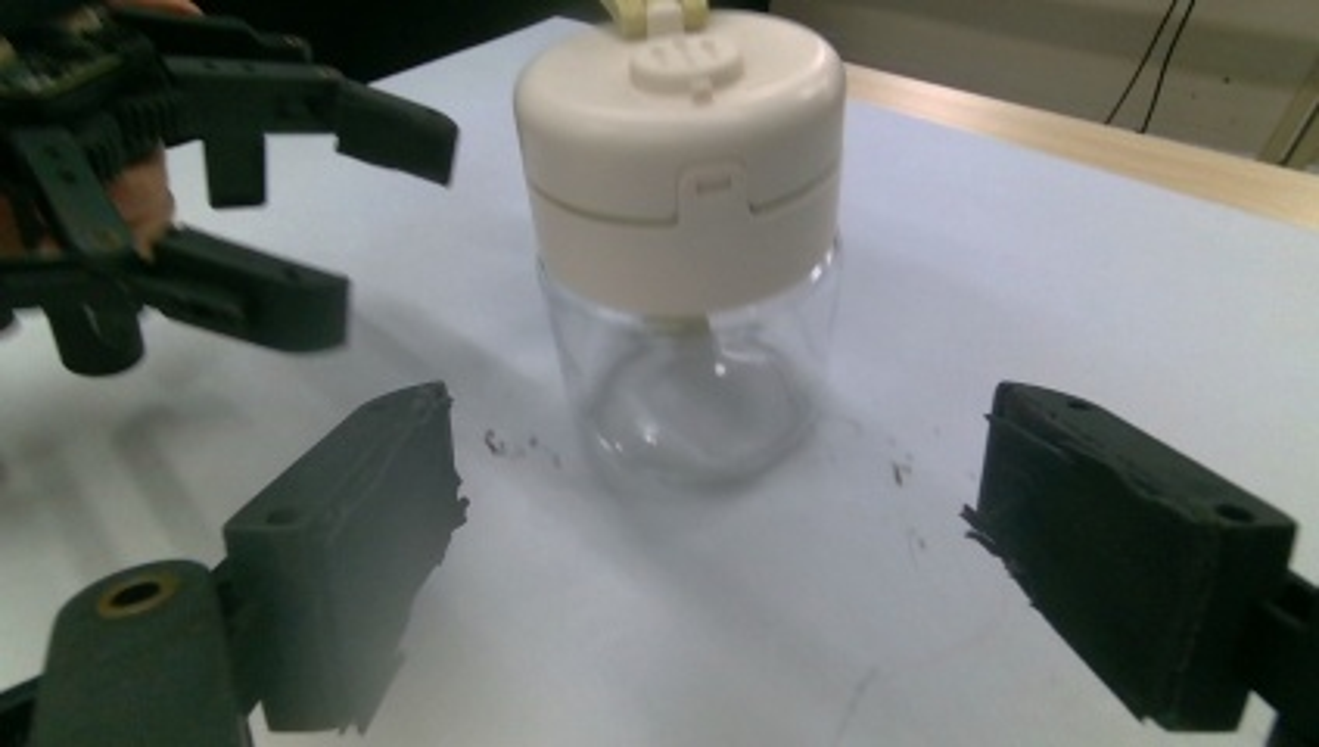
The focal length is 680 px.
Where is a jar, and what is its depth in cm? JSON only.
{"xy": [679, 122], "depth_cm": 13.4}
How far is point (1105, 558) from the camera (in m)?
0.07
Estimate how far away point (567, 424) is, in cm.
23.2
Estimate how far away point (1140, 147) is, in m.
0.39
